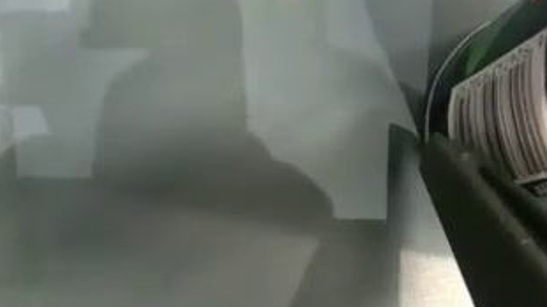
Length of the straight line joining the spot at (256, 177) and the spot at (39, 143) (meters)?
0.056 meters.
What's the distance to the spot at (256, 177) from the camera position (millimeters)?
144 millimeters.
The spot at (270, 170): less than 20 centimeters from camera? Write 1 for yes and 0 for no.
1
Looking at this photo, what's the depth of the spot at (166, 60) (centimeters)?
14.7 centimeters.
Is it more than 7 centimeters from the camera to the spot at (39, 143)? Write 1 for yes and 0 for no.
1
